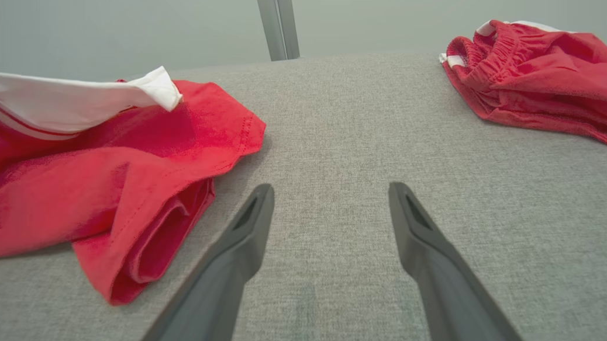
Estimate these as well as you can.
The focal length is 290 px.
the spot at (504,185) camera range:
0.170 m
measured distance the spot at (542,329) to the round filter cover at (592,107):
Not in this picture
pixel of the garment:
(93,192)
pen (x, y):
Not in frame
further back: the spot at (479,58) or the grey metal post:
The grey metal post
